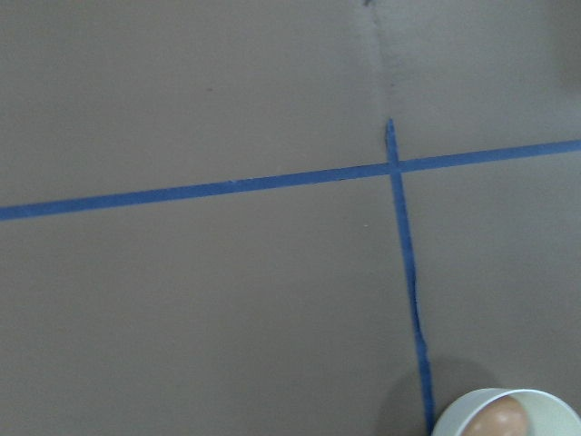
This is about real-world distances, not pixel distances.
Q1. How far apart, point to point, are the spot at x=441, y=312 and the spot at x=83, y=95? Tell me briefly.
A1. Around 0.33 meters, point to point.

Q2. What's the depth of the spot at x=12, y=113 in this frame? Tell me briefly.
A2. Roughly 0.31 meters from the viewpoint.

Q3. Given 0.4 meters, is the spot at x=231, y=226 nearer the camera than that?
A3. yep

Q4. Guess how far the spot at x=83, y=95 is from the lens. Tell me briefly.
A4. The spot at x=83, y=95 sits about 0.32 meters away.

